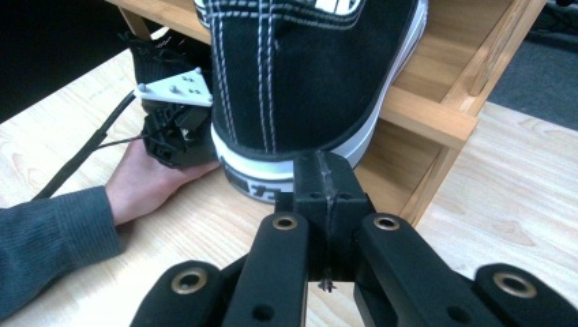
[request] Quick one: depth of the black canvas sneaker at <307, 75>?
[reply] approx. 11.8 cm
[request] How much distance separates the camera from the spot at <336, 294>?
[reply] approx. 29.2 cm
[request] What's the z-distance of the spot at <540, 199> from the camera?
[reply] approx. 32.8 cm
[request] Work out whether the spot at <25, 94> or the spot at <560, 207> is the more distant one.
[reply] the spot at <25, 94>
[request] What's the z-distance of the spot at <160, 166> from the camera?
[reply] approx. 33.1 cm
[request] Report the depth difference of the spot at <396, 192> with respect to the spot at <274, 237>.
[reply] approx. 27.7 cm
[request] need distance the spot at <336, 294> to the black canvas sneaker at <307, 75>
[reply] approx. 24.3 cm
[request] how far apart the spot at <274, 237> and the spot at <540, 199>
[reply] approx. 38.6 cm
